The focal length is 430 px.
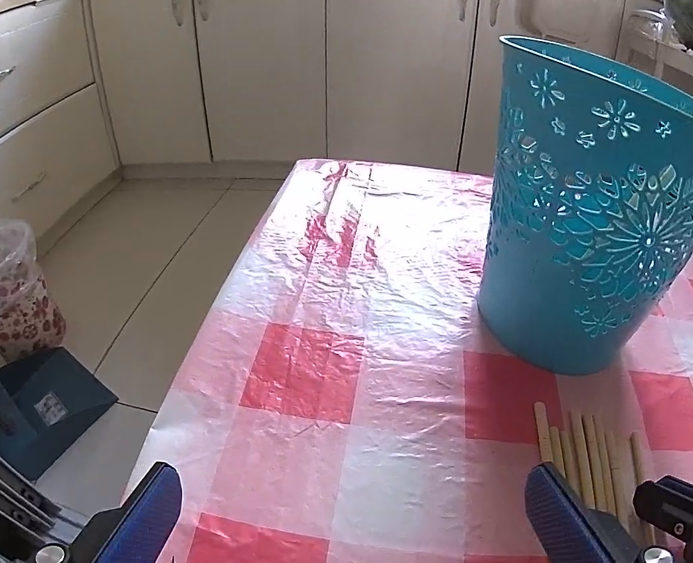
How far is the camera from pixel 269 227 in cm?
30.2

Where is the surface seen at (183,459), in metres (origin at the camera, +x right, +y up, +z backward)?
(-0.074, -0.077, -0.169)

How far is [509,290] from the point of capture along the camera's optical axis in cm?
21.3

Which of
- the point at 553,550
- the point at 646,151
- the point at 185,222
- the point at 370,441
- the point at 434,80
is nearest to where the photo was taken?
the point at 553,550

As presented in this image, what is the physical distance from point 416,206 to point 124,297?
81.8cm

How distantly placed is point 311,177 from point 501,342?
219 millimetres

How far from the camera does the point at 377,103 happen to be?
108.7cm

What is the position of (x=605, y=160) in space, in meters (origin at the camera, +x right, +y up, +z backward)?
(0.097, 0.050, -0.138)

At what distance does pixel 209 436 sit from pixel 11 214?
3.645 feet

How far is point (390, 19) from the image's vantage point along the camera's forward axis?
3.042 ft

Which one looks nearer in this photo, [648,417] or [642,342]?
[648,417]

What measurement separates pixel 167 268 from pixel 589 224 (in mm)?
996

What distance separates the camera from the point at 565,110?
0.460 feet

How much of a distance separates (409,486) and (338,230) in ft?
0.632

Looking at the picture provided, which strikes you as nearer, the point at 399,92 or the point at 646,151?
the point at 646,151

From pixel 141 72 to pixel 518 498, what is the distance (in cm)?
139.3

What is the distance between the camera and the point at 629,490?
0.158 meters

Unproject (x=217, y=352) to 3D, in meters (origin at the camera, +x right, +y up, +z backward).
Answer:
(-0.068, -0.036, -0.217)

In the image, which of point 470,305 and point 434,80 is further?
point 434,80

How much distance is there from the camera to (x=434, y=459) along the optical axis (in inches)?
6.97

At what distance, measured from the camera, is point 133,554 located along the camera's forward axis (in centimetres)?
7.0

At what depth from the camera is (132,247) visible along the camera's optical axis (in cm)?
106.4

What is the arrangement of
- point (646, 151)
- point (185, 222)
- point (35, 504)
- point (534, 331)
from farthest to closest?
point (185, 222), point (35, 504), point (534, 331), point (646, 151)
